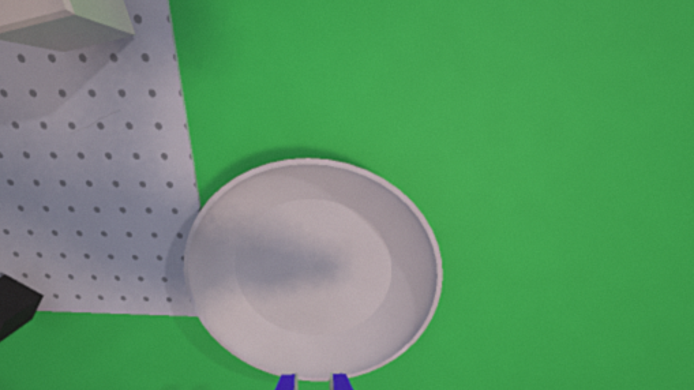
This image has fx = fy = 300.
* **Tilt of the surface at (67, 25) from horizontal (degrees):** 90 degrees
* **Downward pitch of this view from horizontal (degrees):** 73 degrees
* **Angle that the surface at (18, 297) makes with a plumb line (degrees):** 0 degrees
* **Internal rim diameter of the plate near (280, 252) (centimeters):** 14 cm
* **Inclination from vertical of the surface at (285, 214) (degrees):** 90 degrees
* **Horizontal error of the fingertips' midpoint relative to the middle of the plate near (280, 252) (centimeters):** 1 cm
